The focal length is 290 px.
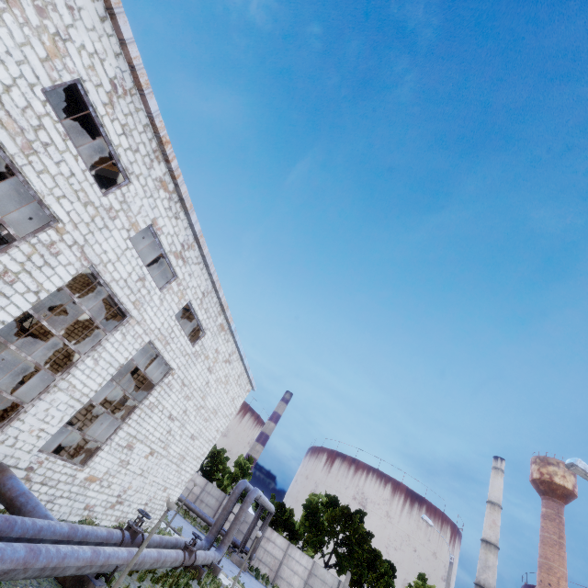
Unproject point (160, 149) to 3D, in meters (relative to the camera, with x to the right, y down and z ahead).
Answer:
(-4.69, -5.08, 10.32)

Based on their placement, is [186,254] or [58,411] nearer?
[58,411]

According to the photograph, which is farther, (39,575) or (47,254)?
(47,254)

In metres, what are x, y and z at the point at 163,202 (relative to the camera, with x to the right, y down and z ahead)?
(-4.96, -3.49, 11.21)

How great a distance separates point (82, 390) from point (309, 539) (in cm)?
3438

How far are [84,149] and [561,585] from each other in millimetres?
87800

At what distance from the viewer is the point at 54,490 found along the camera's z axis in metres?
11.3

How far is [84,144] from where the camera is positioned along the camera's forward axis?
12.4 meters

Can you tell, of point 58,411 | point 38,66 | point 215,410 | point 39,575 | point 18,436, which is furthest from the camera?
point 215,410

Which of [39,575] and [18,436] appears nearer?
[39,575]

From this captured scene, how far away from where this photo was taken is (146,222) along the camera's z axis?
10852 millimetres

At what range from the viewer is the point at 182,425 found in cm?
1762

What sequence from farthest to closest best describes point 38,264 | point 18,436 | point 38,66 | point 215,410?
point 215,410 > point 18,436 > point 38,264 > point 38,66

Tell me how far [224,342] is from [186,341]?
358 cm

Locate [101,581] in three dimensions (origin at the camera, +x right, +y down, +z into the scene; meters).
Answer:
(-5.74, 8.57, 8.77)

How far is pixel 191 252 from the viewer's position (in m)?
13.4

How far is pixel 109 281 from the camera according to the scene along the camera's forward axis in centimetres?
1038

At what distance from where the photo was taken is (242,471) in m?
38.5

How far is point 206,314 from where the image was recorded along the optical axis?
15945mm

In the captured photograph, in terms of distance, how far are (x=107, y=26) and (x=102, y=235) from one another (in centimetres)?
567

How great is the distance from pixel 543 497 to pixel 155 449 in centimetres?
8040

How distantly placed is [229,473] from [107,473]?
29.1m

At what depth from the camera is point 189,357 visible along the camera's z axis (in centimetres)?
1597
